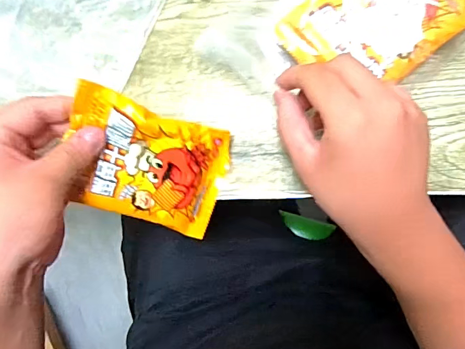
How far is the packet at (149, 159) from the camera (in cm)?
31.1
